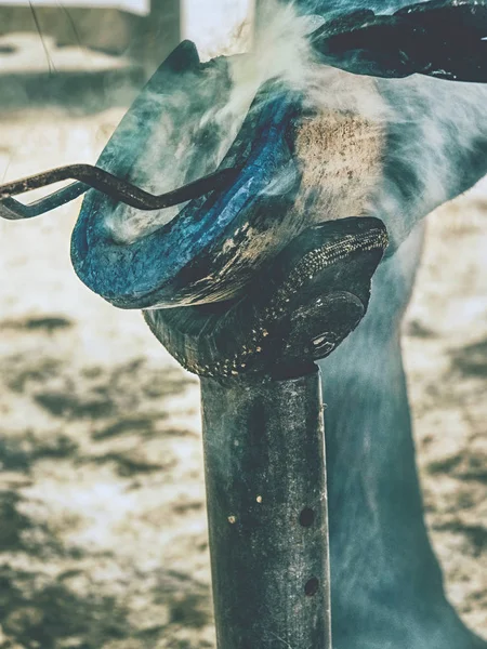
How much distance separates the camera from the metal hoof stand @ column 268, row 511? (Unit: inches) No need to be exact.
27 in
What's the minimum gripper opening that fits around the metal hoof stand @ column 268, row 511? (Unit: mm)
63 mm
